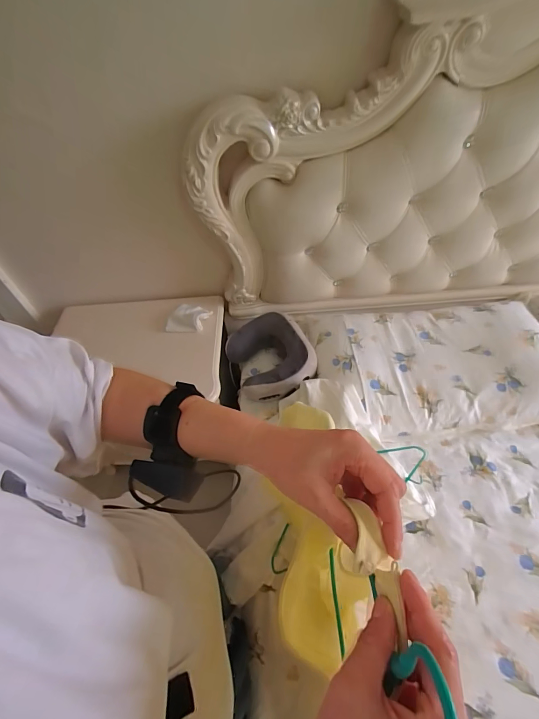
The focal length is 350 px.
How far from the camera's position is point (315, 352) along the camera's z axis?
103.0 centimetres

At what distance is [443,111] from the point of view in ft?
2.550

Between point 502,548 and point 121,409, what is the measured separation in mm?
877

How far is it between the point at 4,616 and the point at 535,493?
1054 millimetres

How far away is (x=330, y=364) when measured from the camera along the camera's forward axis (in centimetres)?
101.0

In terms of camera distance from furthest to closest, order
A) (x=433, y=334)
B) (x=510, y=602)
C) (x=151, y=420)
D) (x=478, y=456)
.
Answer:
(x=433, y=334)
(x=478, y=456)
(x=510, y=602)
(x=151, y=420)

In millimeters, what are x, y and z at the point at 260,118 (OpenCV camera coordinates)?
(-19, -519, 754)

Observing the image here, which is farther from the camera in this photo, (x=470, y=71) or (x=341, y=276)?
(x=341, y=276)

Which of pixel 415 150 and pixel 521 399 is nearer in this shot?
pixel 415 150

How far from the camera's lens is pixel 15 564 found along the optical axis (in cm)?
18.5

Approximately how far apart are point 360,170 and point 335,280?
0.313 meters

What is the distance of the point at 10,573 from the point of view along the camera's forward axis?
18.2cm

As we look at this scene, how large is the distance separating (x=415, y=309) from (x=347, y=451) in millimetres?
1069

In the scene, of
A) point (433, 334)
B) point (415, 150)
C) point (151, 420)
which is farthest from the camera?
point (433, 334)

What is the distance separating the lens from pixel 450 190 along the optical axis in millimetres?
909

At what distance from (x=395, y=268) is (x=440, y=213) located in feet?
0.604

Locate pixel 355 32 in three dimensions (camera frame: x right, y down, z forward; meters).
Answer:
(0.213, -0.814, 0.869)

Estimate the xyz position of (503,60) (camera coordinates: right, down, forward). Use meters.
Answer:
(0.493, -0.629, 0.735)

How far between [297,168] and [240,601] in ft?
3.281

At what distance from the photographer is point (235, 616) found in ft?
2.851

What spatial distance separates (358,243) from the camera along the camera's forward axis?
979 millimetres

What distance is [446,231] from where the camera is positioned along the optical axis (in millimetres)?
989

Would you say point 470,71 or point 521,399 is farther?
point 521,399
